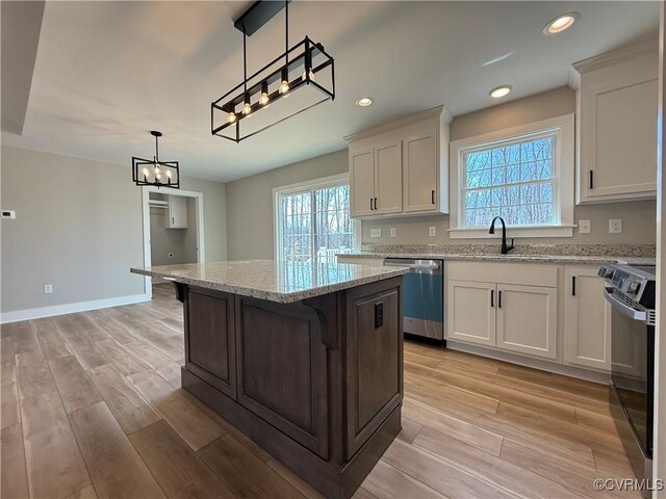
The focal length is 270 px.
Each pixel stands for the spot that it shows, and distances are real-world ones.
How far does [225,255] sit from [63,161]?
3083 mm

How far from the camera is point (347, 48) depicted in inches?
77.2

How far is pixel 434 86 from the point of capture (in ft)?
8.07

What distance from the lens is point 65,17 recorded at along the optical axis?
1660 mm

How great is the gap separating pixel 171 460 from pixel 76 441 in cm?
61

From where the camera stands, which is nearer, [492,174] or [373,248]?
[492,174]

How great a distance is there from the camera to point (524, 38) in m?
1.88

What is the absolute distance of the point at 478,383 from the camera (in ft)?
6.78

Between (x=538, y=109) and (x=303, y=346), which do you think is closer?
(x=303, y=346)

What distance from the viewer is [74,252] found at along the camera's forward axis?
4.25 m

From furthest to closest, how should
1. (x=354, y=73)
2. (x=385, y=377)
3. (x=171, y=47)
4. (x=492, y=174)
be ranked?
(x=492, y=174)
(x=354, y=73)
(x=171, y=47)
(x=385, y=377)

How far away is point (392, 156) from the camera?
3199 millimetres

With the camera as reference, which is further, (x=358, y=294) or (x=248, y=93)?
(x=248, y=93)

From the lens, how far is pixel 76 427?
63.0 inches

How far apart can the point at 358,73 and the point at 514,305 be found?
2.34m

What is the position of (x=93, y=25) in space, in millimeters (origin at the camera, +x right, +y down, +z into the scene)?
(-1520, -1421, 1728)

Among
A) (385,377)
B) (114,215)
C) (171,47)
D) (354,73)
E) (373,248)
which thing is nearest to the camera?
(385,377)

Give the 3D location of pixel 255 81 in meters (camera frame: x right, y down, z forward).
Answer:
(-0.66, -1.42, 2.31)

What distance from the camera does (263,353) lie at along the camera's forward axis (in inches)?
56.4

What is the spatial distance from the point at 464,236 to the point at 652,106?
63.0 inches

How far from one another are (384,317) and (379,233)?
7.84 feet

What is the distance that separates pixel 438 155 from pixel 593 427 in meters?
2.44

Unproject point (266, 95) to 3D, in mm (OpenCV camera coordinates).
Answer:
(-390, -912, 1608)
